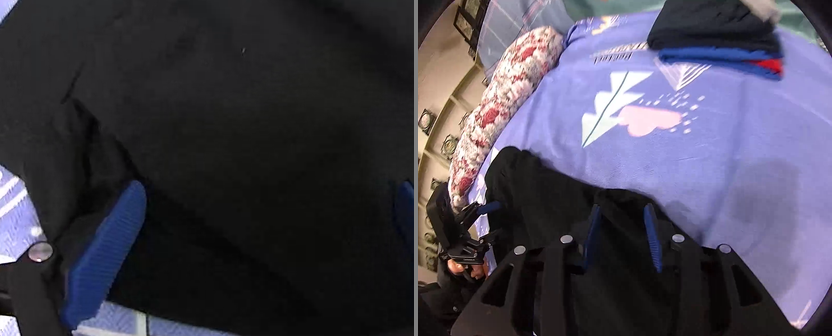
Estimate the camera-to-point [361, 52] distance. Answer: 13.3 centimeters
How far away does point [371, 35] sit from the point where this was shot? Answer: 13.1 centimeters
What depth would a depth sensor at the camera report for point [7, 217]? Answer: 13.3 centimeters
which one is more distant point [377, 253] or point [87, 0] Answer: Point [87, 0]
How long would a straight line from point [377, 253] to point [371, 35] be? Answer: 9.1 centimeters
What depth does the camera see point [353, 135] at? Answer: 12.6 centimeters
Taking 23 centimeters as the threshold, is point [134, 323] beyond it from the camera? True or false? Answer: False
